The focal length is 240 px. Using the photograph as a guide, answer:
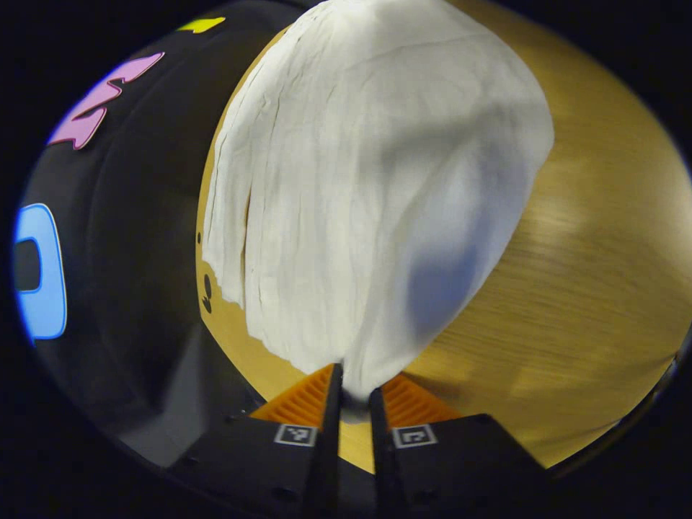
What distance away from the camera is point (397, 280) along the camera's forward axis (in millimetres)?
107

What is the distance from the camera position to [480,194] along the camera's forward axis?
3.14 inches

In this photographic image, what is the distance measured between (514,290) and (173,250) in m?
0.602

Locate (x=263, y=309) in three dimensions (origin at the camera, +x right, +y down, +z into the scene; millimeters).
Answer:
(-83, 56, 214)

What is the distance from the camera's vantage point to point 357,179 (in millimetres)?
130

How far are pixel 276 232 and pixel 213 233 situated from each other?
8.96 inches

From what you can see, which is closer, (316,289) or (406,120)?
(406,120)

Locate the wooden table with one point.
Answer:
(591, 274)

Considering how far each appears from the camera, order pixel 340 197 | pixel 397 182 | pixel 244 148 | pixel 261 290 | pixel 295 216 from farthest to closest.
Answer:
pixel 244 148
pixel 261 290
pixel 295 216
pixel 340 197
pixel 397 182

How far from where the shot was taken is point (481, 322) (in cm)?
8.7

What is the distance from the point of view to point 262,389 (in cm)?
27.3

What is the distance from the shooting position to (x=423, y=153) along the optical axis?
0.328ft

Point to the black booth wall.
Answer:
(137, 216)

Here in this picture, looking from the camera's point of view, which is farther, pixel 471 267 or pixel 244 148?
pixel 244 148

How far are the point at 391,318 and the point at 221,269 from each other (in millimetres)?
291

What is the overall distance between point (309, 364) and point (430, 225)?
152mm

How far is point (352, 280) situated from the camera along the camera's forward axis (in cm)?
13.5

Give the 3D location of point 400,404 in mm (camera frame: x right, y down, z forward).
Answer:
(24, 75, 84)

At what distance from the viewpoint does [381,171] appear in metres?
0.118
